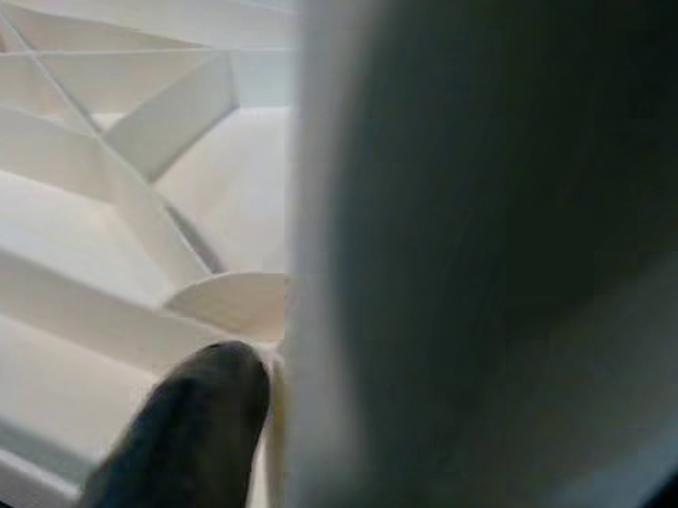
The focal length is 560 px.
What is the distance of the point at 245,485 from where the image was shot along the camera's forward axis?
72 millimetres

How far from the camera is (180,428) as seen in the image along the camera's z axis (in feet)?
0.220

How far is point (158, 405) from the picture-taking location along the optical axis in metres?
0.072

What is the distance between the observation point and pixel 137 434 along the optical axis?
0.217 ft

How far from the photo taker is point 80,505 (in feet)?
0.200
